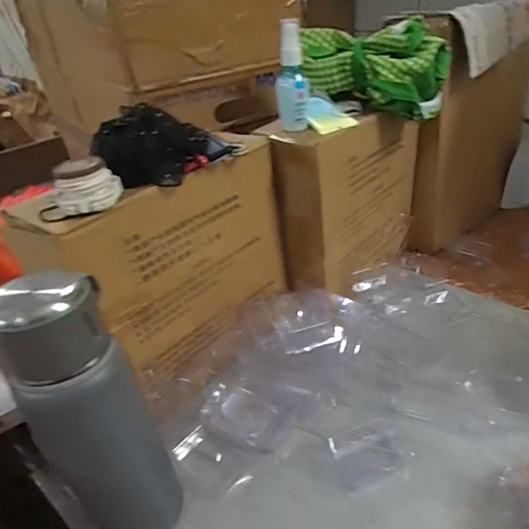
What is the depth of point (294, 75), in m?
0.522
